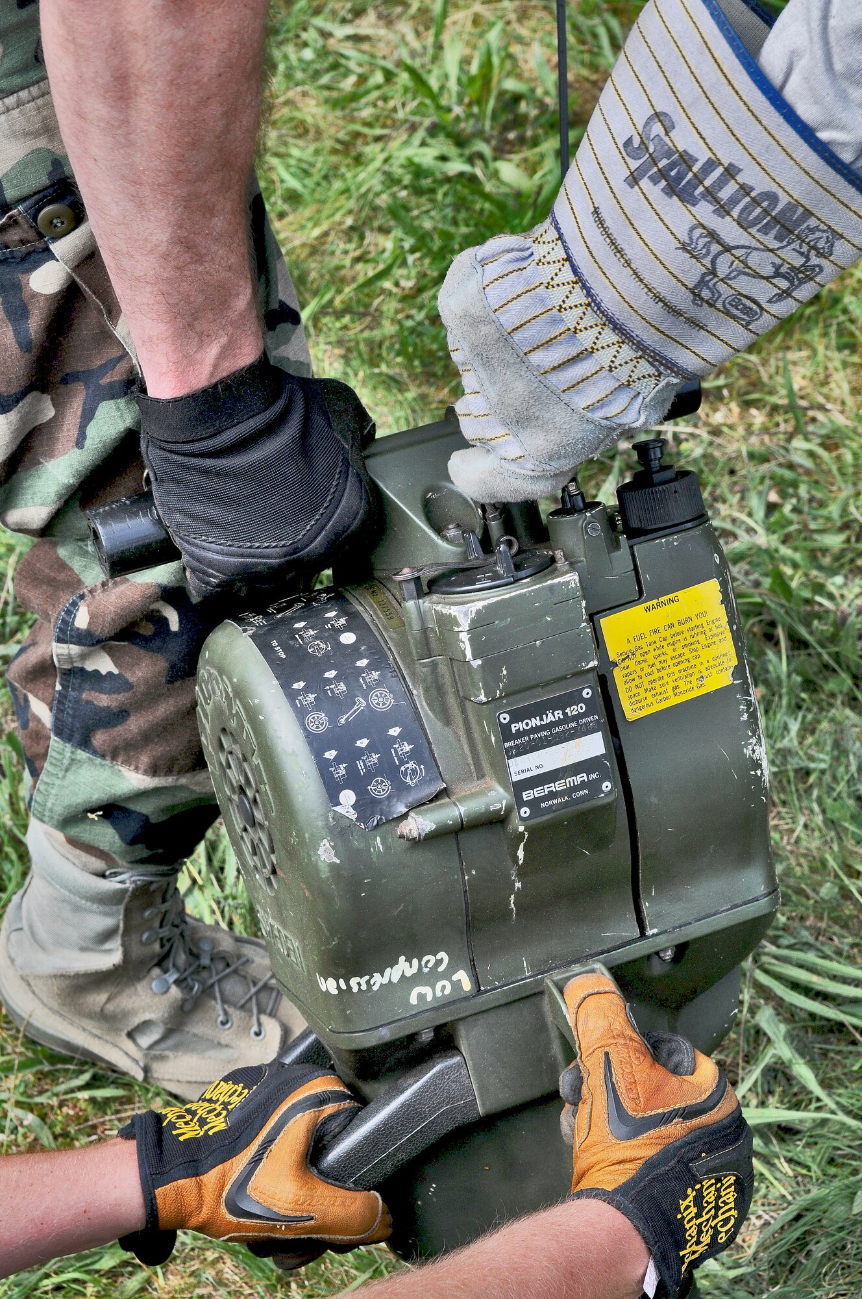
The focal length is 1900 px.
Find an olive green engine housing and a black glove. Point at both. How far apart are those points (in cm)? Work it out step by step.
Olive green engine housing: at (484, 827), depth ≈ 102.6 cm
Black glove: at (259, 475), depth ≈ 103.5 cm
Gap across the image ≈ 22.7 cm
Depth gap = 103.5 - 102.6 = 0.9 cm
Straight-line distance = √(gap across the image² + depth gap²) = √(22.7² + 0.9²) = 22.7 cm
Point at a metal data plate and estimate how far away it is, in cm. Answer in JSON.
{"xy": [348, 705], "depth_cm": 102.6}
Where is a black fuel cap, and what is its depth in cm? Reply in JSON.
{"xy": [658, 493], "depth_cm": 107.8}
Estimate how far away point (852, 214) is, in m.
0.916
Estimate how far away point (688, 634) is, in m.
1.073
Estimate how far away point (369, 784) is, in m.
1.011
